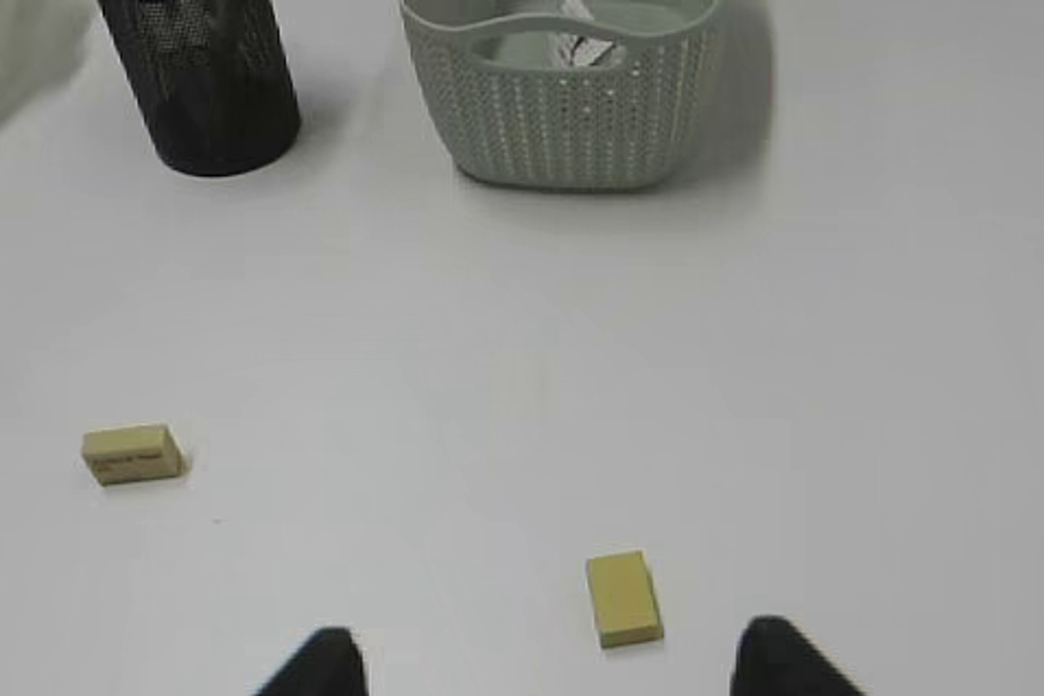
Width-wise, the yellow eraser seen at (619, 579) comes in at 2.1 cm.
